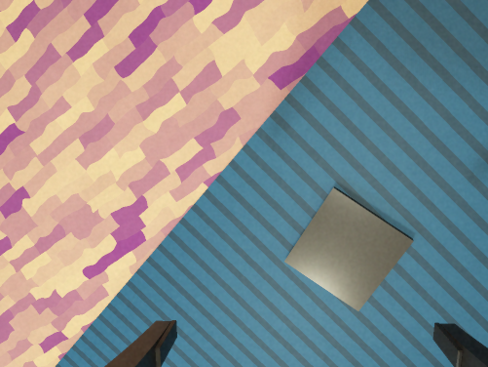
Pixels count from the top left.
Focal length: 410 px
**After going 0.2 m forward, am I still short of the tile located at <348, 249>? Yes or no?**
no

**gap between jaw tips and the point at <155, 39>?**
The fingertips are 0.188 m from the point at <155, 39>.

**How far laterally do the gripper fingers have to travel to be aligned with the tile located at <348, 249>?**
0.029 m right to line up with the tile located at <348, 249>.

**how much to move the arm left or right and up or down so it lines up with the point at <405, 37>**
Translate 0.054 m right and 0.121 m up.

